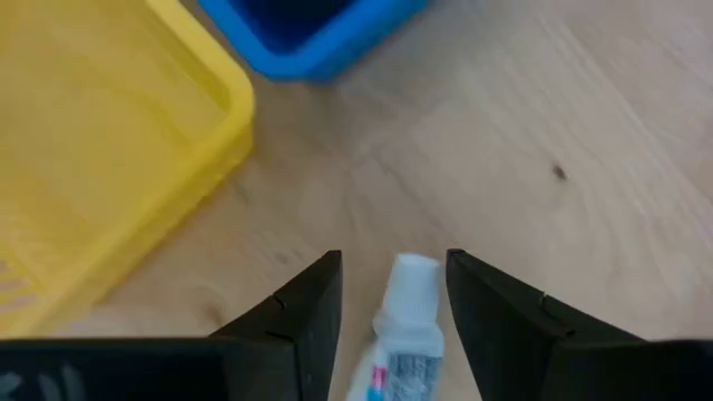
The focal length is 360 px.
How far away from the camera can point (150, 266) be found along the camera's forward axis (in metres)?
0.129

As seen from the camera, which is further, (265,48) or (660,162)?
(660,162)

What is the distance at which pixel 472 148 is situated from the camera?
12.8 cm

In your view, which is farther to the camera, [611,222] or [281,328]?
[611,222]

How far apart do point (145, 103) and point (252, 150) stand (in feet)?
0.139

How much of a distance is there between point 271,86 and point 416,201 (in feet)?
0.216

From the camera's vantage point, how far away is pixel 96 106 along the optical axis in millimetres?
128

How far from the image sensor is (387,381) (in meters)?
0.113

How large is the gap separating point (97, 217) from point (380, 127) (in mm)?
107

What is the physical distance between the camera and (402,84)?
0.128 meters

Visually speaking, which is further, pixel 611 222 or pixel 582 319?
pixel 611 222

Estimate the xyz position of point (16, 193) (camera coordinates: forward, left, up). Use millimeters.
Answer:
(128, 123, 3)

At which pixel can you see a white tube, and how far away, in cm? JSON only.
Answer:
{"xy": [407, 306], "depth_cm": 11.7}

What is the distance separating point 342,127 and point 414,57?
0.118 feet

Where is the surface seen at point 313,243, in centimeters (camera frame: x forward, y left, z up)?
(12.8, 1.6, -1.5)

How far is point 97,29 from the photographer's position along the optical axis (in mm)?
128

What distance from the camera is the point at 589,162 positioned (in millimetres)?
128

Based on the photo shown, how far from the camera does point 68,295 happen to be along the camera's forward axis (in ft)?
0.240
